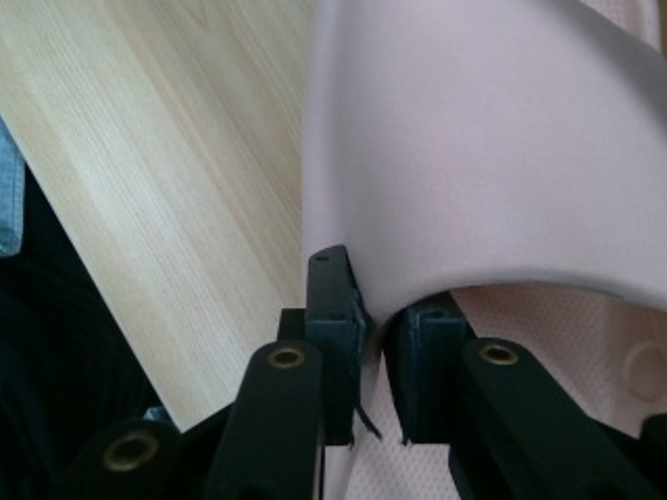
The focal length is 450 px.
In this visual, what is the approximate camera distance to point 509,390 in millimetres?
64

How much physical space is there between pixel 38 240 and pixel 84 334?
6.9 centimetres

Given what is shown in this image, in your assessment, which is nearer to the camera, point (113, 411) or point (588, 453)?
point (588, 453)

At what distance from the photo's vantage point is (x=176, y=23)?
0.836ft

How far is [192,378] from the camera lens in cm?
24.0

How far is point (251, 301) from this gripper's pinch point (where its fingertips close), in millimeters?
141

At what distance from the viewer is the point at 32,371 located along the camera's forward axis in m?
0.278

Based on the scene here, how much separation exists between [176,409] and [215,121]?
0.157 metres

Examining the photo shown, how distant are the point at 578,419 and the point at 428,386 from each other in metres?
0.025

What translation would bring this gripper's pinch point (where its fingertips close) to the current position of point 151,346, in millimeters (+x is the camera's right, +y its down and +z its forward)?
(-105, 46, 129)

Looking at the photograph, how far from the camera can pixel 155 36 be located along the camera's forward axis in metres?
0.254

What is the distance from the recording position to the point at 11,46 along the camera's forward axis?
10.01 inches

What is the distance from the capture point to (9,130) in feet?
0.823

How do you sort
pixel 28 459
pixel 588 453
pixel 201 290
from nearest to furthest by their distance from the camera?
pixel 588 453 < pixel 201 290 < pixel 28 459

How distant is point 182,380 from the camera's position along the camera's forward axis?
0.787ft

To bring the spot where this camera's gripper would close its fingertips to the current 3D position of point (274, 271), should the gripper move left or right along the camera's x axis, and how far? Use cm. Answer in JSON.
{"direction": "left", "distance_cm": 3.9}

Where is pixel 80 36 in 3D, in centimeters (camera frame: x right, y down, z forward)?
(-14.5, -12.2, 25.5)

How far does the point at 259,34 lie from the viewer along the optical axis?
10.00 inches

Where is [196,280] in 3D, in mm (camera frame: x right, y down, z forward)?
(-74, 16, 244)

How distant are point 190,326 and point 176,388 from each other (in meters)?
0.034

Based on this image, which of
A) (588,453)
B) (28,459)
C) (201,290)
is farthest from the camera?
(28,459)

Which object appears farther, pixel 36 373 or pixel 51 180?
pixel 36 373

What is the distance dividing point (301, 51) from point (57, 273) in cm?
21.4

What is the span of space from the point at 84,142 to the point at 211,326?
0.125 m

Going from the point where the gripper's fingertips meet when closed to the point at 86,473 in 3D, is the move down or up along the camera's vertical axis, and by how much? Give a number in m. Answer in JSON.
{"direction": "down", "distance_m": 0.020}

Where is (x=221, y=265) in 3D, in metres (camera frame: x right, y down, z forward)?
(-0.060, 0.008, 0.244)

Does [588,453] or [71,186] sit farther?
[71,186]
